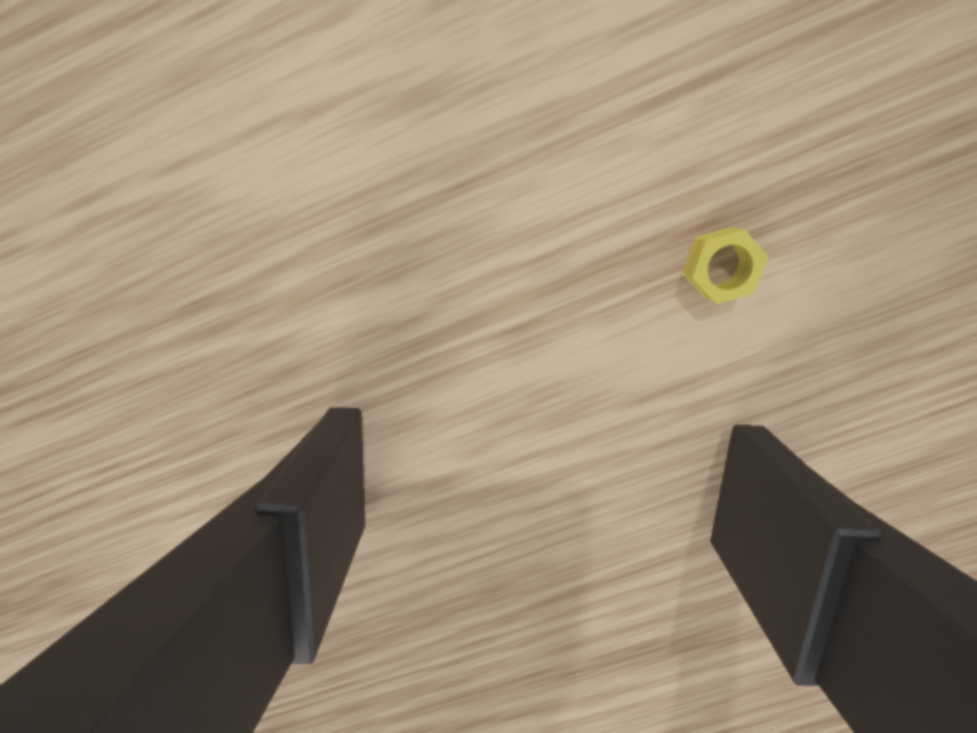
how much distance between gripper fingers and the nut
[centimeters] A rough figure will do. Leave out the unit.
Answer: 5
